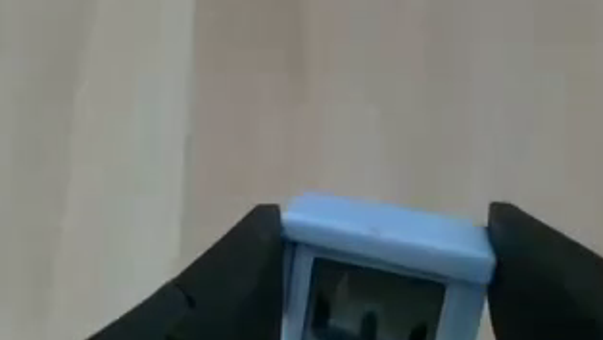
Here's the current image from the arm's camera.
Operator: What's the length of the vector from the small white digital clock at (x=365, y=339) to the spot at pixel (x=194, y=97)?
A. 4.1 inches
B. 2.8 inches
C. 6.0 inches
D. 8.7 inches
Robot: C
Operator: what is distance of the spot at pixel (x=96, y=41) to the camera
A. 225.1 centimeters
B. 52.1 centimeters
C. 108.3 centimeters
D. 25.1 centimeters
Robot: D
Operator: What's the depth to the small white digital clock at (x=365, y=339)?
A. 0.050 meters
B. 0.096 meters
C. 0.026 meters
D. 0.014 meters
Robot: B
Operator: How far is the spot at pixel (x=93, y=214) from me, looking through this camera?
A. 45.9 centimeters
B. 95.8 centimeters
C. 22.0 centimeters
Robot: C
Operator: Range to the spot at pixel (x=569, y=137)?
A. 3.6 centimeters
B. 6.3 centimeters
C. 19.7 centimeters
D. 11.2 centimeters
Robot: C
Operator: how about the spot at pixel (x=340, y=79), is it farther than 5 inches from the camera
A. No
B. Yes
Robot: B
